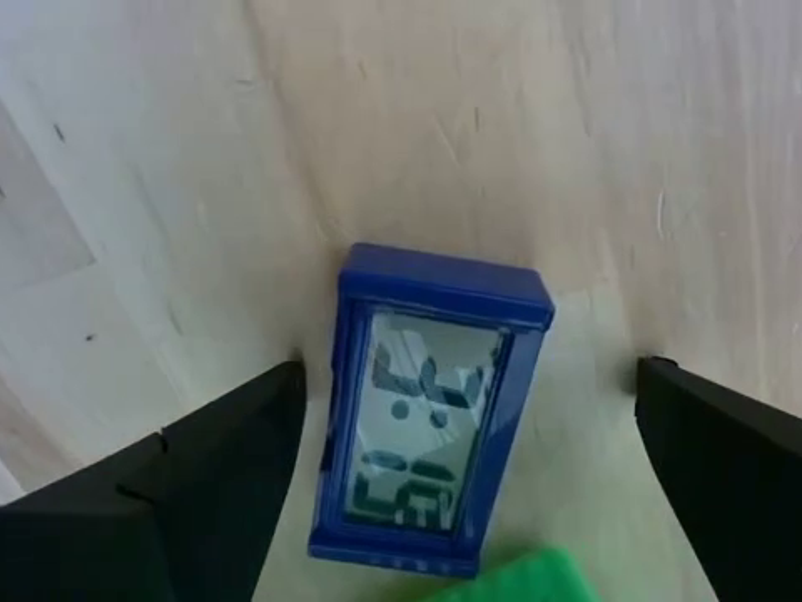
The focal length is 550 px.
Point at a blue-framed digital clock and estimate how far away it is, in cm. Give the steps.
Location: (425, 410)
Opposite edges: (332, 399), (516, 426)
Size in the image = sqrt((516 - 332)**2 + (426 - 399)**2) = 186 px
Physical size ~ 3.5 cm
Depth = focal length * physical size / size in the image = 550 * 3.5 / 186 = 10.3 cm
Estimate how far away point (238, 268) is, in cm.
10.4
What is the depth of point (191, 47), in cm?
8.9
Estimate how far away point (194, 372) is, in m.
0.113
